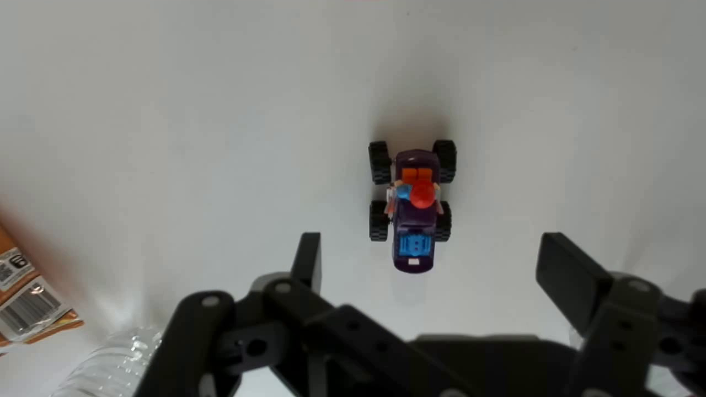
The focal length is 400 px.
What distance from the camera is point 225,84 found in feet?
0.843

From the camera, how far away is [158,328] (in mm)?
320

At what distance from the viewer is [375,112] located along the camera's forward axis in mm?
261

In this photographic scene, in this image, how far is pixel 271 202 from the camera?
0.283m

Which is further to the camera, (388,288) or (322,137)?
(388,288)

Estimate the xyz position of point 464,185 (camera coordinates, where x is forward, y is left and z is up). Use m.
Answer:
(0.277, -0.075, 0.010)

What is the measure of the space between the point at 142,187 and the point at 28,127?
80 mm

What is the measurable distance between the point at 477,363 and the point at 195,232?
24.8 centimetres

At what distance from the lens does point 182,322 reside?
9.9 centimetres

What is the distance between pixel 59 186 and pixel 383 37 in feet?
0.795

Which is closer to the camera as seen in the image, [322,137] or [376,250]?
[322,137]

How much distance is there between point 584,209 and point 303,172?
19.5cm

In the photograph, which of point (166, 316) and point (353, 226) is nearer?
point (353, 226)

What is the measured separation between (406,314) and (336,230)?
0.286 feet

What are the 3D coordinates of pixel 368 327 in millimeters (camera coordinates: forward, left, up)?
(91, -3, -29)

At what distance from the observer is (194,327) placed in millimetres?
97

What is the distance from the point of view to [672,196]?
0.276m

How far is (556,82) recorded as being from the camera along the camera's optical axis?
0.833 ft

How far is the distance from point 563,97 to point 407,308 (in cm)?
18.2

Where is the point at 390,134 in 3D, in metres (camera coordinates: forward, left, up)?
(0.266, -0.024, 0.043)

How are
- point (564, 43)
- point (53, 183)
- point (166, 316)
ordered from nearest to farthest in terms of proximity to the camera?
point (564, 43), point (53, 183), point (166, 316)

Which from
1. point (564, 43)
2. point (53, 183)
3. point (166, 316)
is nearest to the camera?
point (564, 43)

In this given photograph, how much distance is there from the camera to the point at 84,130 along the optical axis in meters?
0.268
